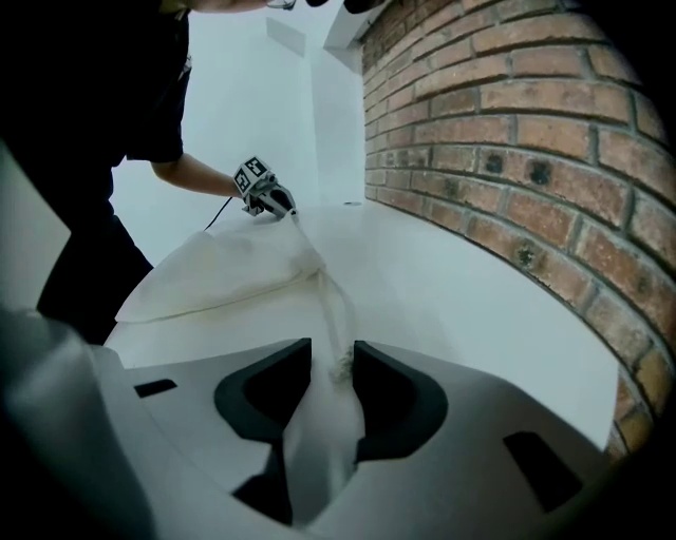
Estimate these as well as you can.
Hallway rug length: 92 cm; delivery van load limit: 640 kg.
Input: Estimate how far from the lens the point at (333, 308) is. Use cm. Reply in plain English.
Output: I'd say 14.2 centimetres.
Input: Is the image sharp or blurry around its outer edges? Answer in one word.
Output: Blurry
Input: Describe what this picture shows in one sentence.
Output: A gripper's black-tipped jaws are in the foreground over a white surface with pale fabric and cord on it, while a person in dark clothes holds another gripping device beside a brick wall.
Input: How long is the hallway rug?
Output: The hallway rug is 92 cm long.
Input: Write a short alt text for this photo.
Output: Wide-angle view from a gripper as a person handles white cloth on a white surface near a brick wall.
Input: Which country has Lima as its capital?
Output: Peru
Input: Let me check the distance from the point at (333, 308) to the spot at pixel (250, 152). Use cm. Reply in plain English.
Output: ~76.1 centimetres
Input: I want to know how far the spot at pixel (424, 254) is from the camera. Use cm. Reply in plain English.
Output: Depth: 23.1 centimetres.
